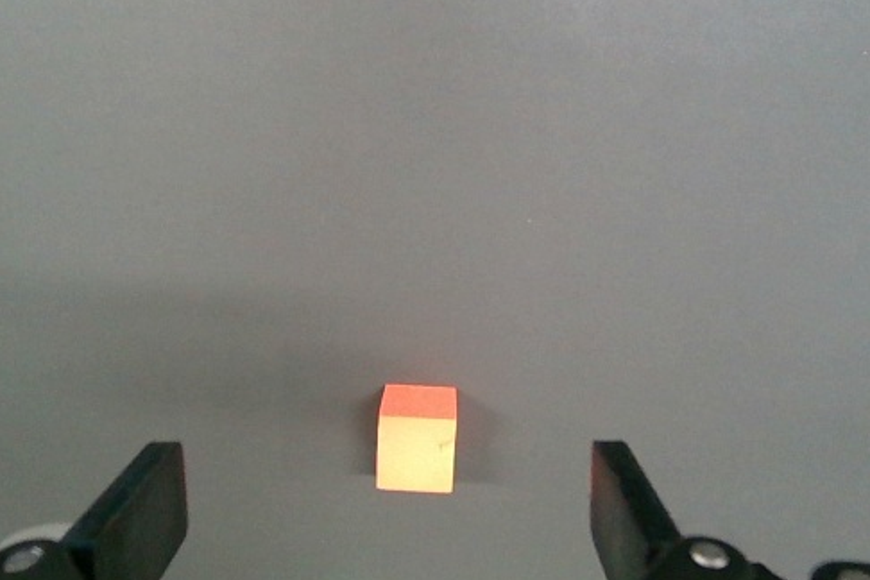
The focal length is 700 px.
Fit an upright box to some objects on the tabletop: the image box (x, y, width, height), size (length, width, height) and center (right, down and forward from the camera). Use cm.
orange and yellow cube: [376, 385, 82, 109], [6.8, 5.9, 6.0], [-1.4, 11.6, 57.9] cm

